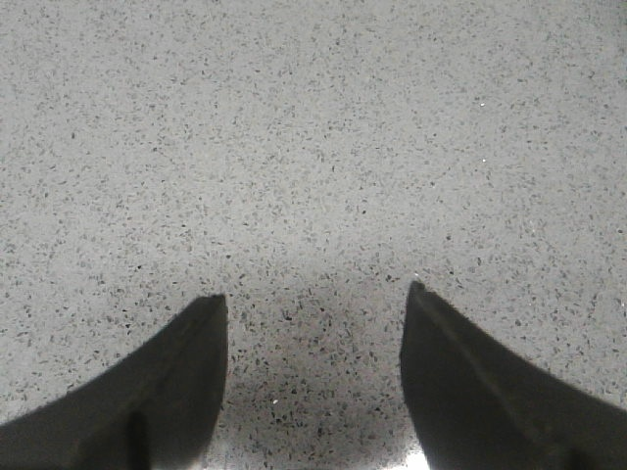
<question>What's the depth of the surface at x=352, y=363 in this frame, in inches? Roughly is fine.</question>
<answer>9 inches</answer>
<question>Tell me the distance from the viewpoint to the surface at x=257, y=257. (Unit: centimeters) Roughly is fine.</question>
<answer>26 centimeters</answer>
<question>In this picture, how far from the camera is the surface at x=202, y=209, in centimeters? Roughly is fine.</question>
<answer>27 centimeters</answer>
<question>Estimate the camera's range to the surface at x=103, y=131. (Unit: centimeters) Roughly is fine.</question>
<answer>28 centimeters</answer>
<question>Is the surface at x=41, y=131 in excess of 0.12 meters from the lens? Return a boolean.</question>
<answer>True</answer>
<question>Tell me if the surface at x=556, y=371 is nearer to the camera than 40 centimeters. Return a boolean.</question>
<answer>True</answer>
